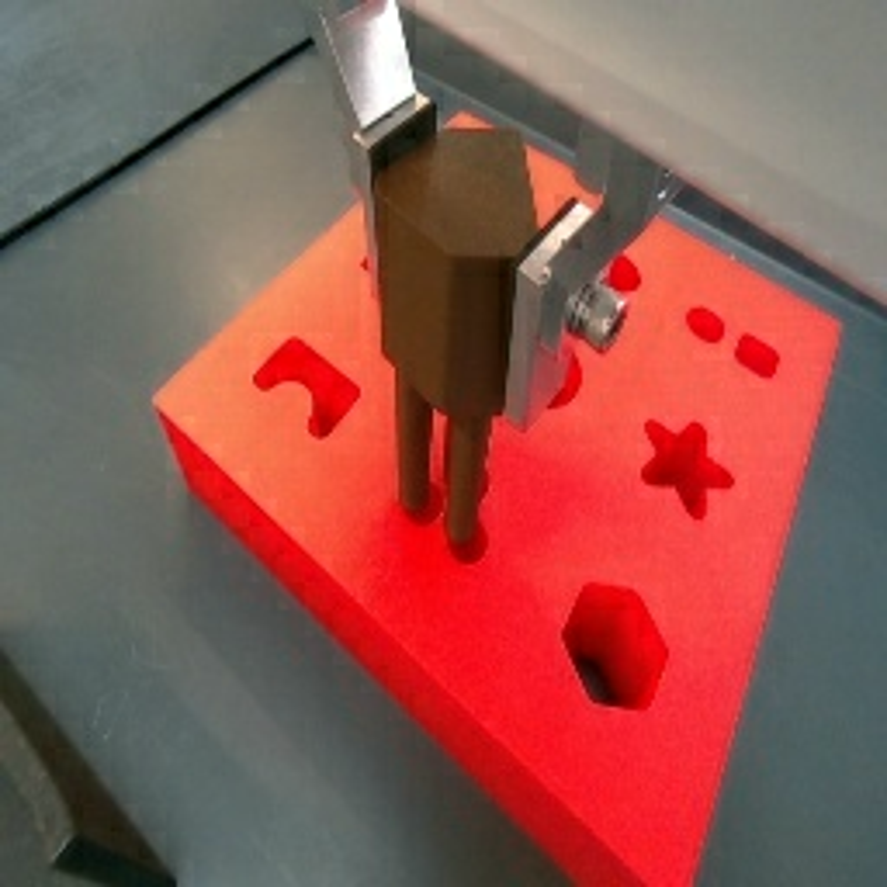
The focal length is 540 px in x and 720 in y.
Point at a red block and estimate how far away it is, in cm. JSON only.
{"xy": [660, 580], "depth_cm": 19.3}
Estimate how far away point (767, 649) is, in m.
0.236
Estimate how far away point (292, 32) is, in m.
0.449
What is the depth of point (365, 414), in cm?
22.1
